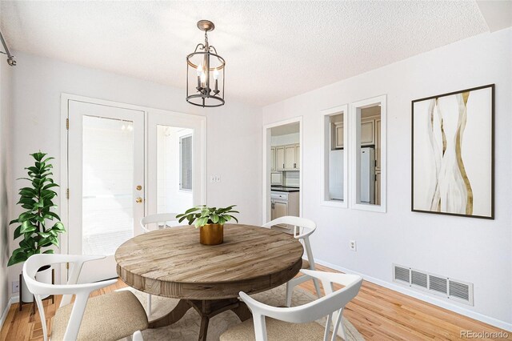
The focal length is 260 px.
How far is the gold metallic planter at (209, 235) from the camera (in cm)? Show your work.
Endpoints: (199, 234), (223, 234)
Actual size: about 17.1 cm
Size in the image = 223 - 199 = 24 px
Depth = focal length * actual size / size in the image = 260 * 17.1 / 24 = 185.2 cm
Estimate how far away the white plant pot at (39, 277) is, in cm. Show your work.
Endpoints: (51, 266), (23, 301)
Actual size: about 41.4 cm
Size in the image = sqrt((51 - 23)^2 + (301 - 266)^2) = 45 px
Depth = focal length * actual size / size in the image = 260 * 41.4 / 45 = 239.2 cm
